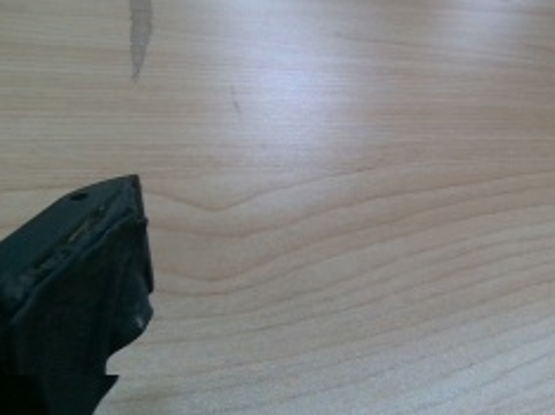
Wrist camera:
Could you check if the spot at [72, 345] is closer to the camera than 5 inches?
yes
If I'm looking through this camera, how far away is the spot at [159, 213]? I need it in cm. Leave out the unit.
15.7
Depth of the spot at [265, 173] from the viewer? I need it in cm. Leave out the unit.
17.3
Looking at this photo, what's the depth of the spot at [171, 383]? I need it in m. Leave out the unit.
0.123
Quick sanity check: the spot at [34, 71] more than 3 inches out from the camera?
yes
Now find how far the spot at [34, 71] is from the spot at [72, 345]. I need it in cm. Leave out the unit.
15.3
